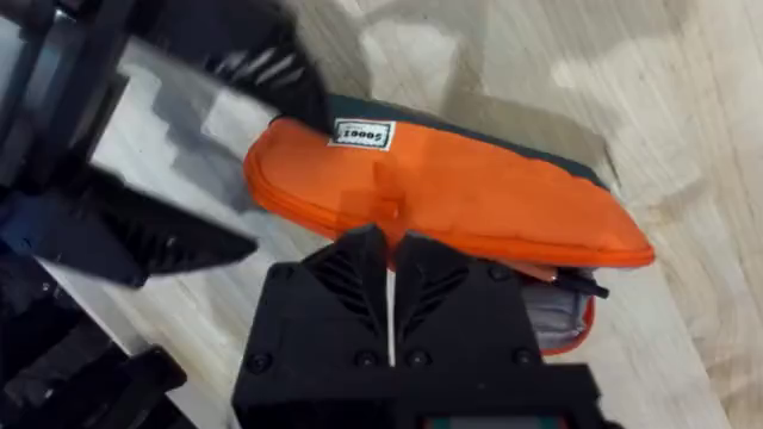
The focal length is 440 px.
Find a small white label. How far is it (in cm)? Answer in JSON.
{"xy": [359, 132], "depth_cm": 25.3}
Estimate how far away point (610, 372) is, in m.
0.34
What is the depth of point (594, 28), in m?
0.25
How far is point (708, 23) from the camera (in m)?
0.24
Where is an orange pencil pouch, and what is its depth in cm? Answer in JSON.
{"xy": [407, 173], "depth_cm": 23.5}
